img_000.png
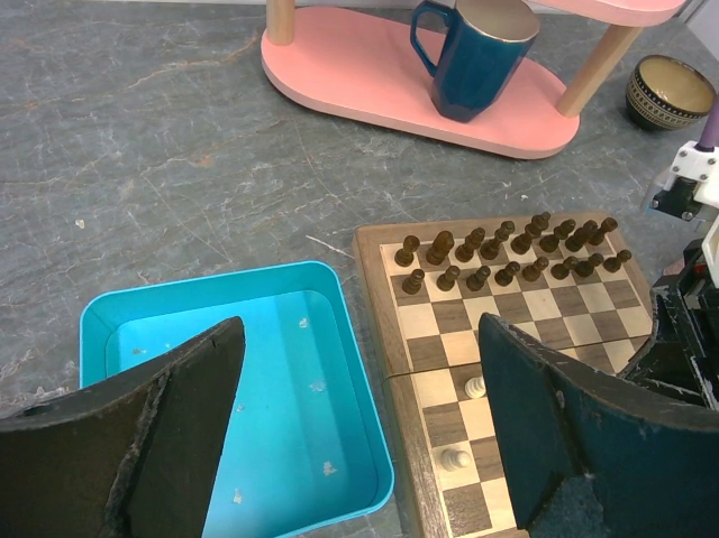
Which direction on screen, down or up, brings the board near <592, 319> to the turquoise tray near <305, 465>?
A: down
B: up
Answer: A
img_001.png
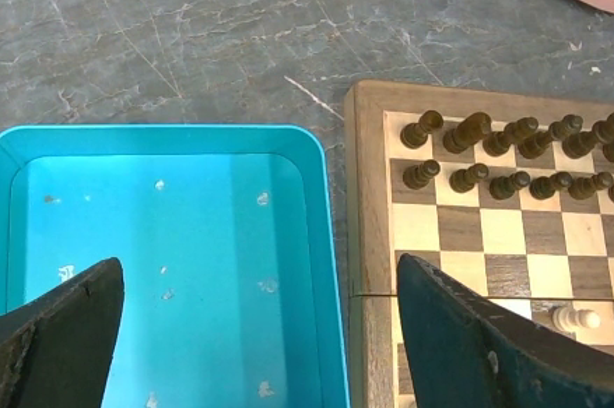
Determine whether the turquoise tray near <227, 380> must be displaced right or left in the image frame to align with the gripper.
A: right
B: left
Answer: A
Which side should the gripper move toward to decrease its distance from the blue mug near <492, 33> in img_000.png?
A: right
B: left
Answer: A
